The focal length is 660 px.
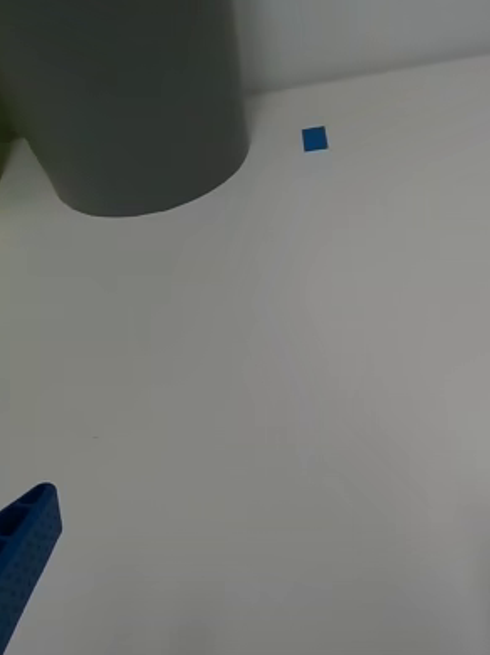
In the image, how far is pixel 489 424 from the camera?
0.29 metres

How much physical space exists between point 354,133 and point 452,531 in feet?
1.14

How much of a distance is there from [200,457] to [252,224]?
7.54 inches

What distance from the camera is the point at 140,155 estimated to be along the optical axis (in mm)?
468

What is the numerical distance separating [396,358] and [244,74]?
0.36 meters

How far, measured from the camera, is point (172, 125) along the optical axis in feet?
1.50

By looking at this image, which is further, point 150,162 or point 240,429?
point 150,162

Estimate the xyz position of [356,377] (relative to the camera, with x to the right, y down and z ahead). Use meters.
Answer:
(0.057, 0.025, 0.337)

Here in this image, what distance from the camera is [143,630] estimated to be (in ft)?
0.90

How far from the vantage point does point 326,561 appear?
0.884 ft

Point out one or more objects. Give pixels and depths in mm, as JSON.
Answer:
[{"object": "gray bin", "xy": [96, 2], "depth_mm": 393}]

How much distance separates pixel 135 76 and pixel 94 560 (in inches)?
11.58

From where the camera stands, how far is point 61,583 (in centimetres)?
29.8

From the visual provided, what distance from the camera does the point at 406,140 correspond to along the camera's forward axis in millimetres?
491

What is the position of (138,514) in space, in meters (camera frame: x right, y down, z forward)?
(-0.049, 0.086, 0.312)

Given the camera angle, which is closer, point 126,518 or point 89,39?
point 126,518

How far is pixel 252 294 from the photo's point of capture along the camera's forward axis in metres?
0.41
